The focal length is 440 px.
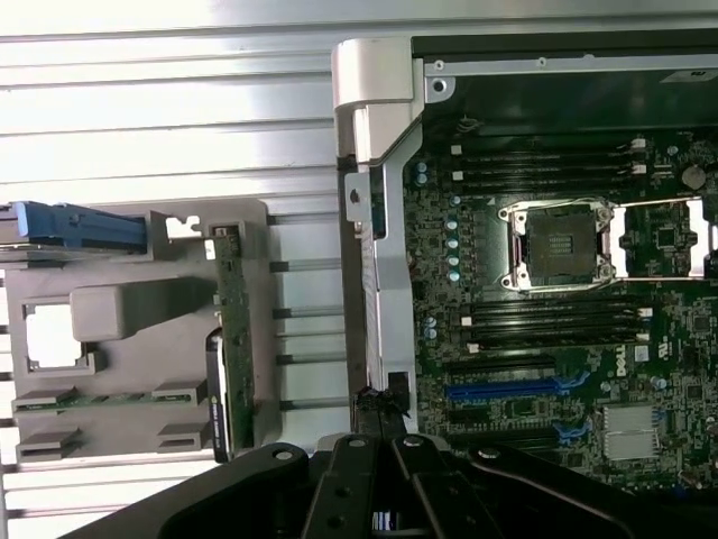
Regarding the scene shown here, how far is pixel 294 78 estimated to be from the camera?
370 millimetres

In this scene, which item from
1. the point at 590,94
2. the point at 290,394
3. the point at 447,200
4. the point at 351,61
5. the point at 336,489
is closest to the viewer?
the point at 336,489

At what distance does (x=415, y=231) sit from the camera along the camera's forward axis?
359 millimetres

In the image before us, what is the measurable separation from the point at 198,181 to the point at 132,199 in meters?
0.057

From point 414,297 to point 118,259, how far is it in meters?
0.230

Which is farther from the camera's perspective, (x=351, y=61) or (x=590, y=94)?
(x=590, y=94)

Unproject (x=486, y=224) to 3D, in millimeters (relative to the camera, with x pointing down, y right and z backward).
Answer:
(-41, 105, -360)

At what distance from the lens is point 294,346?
379 millimetres

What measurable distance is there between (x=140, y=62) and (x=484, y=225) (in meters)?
0.317

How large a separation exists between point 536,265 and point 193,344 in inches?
11.53

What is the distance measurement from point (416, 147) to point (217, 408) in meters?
0.213

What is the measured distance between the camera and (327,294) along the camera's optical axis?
37.8cm

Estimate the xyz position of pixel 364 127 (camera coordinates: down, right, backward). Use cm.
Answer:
(-7.2, 0.3, -21.4)

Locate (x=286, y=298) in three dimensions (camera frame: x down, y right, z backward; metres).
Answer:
(0.020, -0.061, -0.378)

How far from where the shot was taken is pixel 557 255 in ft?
1.186

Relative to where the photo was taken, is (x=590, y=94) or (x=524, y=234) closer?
(x=590, y=94)

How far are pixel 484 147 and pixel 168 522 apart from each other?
1.123ft

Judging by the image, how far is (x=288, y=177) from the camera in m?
0.373

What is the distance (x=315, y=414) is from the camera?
1.250 feet

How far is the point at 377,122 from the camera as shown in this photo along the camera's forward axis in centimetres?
21.0

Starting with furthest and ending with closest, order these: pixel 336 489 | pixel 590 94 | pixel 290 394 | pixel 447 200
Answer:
pixel 290 394 > pixel 447 200 > pixel 590 94 > pixel 336 489

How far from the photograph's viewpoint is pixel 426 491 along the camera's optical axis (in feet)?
0.276

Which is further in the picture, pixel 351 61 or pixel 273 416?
pixel 273 416
